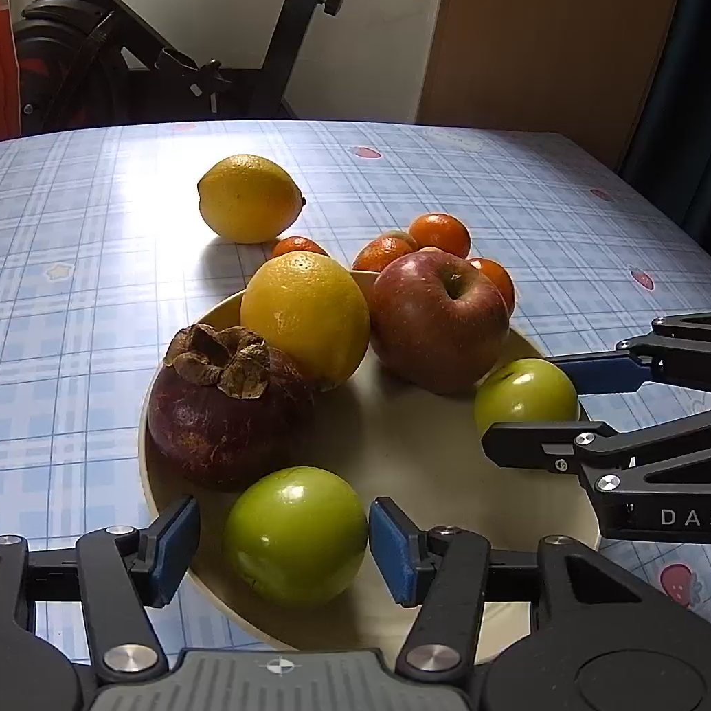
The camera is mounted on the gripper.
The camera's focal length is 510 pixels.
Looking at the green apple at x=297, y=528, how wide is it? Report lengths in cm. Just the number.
4
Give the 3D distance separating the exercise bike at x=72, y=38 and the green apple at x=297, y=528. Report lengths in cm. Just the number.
118
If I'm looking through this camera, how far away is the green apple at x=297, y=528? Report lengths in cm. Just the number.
13
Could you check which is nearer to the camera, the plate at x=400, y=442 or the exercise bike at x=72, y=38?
plate
